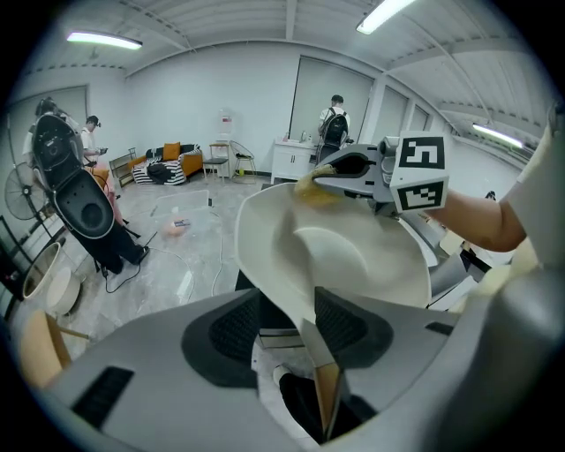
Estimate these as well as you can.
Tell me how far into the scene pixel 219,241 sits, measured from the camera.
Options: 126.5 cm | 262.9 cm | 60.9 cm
126.5 cm
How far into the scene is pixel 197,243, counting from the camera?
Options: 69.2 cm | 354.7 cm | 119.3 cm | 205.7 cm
119.3 cm
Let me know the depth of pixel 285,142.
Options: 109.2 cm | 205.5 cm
205.5 cm
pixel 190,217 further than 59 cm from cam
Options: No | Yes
Yes
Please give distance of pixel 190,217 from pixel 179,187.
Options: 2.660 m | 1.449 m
1.449 m
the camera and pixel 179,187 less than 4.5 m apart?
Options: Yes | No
Yes
